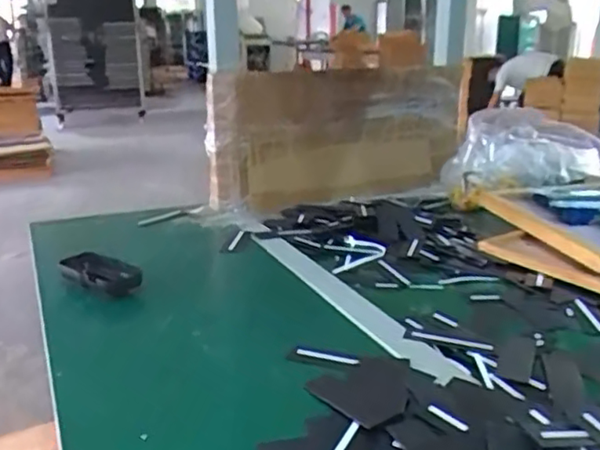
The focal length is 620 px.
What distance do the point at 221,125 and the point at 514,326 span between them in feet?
2.035

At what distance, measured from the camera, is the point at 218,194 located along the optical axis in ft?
3.689

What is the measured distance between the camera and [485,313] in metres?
0.714

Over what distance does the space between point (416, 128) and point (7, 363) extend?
72.37 inches

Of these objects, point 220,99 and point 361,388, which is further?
point 220,99

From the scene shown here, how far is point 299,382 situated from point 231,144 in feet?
1.981

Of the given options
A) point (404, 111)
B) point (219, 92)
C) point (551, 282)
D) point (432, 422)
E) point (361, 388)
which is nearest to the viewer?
point (432, 422)

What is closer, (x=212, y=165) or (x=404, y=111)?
(x=212, y=165)

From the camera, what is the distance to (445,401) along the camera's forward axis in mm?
516

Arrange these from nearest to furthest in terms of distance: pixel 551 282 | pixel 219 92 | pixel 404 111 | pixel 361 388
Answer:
pixel 361 388, pixel 551 282, pixel 219 92, pixel 404 111

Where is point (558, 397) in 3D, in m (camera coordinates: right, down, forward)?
(0.229, 0.153, 0.552)

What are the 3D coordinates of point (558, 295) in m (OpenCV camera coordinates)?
(0.309, 0.084, 0.746)

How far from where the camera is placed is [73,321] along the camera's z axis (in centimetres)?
68.8

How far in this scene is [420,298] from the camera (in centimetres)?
76.1

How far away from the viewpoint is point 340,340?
0.706 m

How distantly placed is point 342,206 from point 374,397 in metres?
0.609

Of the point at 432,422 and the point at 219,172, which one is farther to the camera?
the point at 219,172

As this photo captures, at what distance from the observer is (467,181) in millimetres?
1201

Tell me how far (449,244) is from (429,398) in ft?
1.451

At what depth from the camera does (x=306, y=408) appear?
52.2 cm

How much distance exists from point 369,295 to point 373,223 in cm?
25.5

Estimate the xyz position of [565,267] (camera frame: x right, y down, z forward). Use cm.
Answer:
(33.9, 5.5, 79.5)

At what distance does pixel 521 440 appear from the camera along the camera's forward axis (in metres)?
0.457
